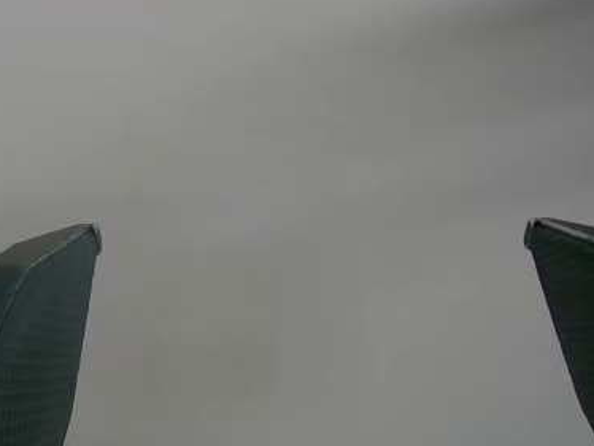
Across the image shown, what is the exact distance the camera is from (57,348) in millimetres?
79

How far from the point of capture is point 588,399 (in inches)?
3.53

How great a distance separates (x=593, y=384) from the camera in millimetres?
88

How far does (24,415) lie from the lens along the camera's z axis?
6.7 cm

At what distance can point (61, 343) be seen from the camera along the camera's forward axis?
80 mm
